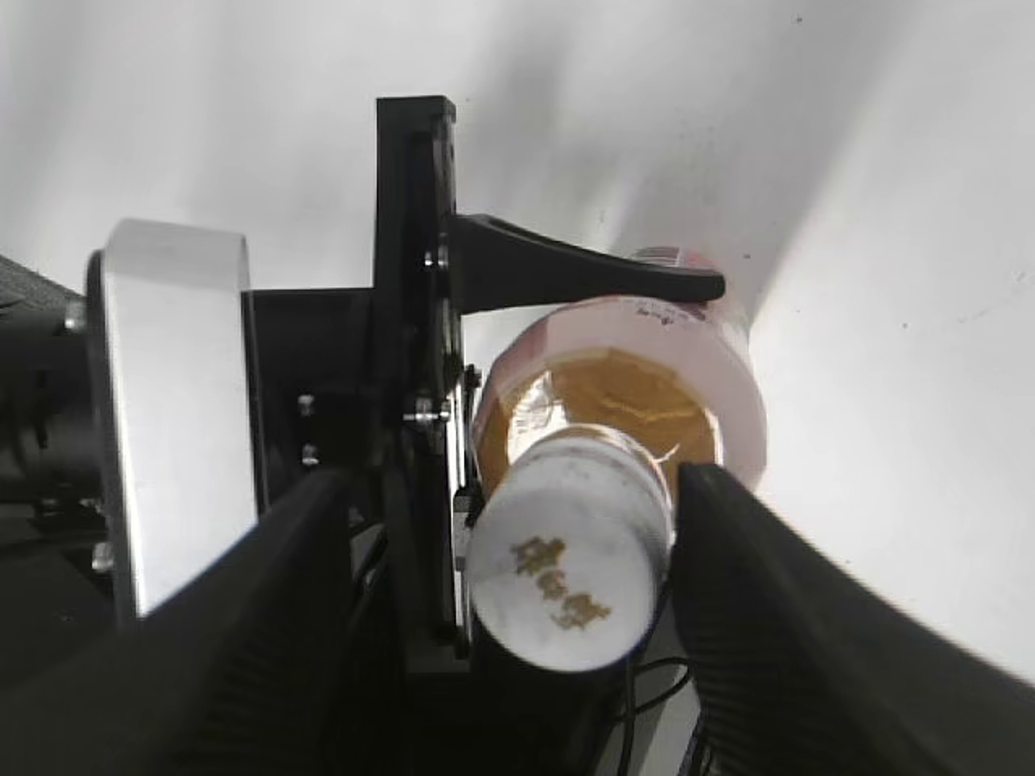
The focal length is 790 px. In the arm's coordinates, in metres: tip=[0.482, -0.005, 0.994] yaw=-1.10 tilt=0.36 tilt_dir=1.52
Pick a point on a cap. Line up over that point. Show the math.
Cap: at (570, 573)
Going straight down, the gripper lands at: (513, 524)
Error right in the picture ≈ 0.010 m
Error up in the picture ≈ -0.004 m
Picture right, in the arm's axes = (cos(yaw), sin(yaw)) = (cos(-1.10), sin(-1.10)) = (0.454, -0.891)
Picture up, in the arm's axes = (-sin(yaw), cos(yaw)) = (0.891, 0.454)
Move = error right × picture right + error up × picture up = 0.010 × (0.454, -0.891) + (-0.004) × (0.891, 0.454) = (0.001, -0.011) m
New position = tip + move = (0.482, -0.005) + (0.001, -0.011) = (0.483, -0.016) m
Distance to move = √(0.001² + (-0.011)²) = 0.011 m
Lined up to begin with (within 0.02 m)? 0.011 < 0.02, so yes
